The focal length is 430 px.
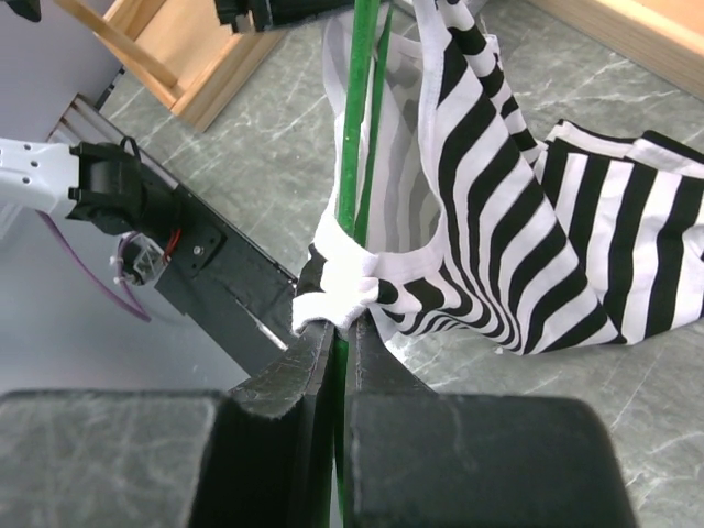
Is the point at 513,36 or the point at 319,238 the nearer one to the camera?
the point at 319,238

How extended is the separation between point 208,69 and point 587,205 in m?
0.469

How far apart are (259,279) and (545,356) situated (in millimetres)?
327

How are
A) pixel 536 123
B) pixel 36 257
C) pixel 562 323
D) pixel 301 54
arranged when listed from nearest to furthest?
1. pixel 562 323
2. pixel 536 123
3. pixel 301 54
4. pixel 36 257

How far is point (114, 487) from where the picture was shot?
0.030m

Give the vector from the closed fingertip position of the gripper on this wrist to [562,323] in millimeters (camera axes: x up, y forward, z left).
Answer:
(-34, 211, -175)

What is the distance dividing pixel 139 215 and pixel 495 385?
43.0 centimetres

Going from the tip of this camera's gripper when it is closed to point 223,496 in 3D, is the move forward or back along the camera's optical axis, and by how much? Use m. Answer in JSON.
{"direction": "back", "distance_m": 0.114}

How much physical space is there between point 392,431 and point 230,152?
591 millimetres

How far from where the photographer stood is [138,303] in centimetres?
57.5

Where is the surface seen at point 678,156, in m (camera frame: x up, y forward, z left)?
(0.097, 0.394, -0.293)

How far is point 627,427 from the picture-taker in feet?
1.249

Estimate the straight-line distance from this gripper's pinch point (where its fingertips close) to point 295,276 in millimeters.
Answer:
369

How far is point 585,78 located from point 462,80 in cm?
34.0

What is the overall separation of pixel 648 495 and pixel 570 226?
24.3cm

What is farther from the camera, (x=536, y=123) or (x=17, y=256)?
(x=17, y=256)

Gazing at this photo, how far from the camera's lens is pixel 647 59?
415 millimetres

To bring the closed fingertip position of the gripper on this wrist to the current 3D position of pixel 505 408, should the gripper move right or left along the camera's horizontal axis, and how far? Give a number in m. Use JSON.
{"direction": "right", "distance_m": 0.017}

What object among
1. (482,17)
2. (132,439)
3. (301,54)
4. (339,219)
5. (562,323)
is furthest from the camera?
(301,54)

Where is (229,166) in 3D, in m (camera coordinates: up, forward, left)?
(0.126, 0.571, 0.173)

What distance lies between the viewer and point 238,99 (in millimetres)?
585

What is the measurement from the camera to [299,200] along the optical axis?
1.729 feet

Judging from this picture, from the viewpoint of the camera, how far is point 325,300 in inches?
4.97

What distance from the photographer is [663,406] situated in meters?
0.375

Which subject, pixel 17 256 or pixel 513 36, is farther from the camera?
pixel 17 256

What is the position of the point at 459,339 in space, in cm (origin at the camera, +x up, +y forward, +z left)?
(-7.9, 44.0, -10.1)

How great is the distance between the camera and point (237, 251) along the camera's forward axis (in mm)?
540
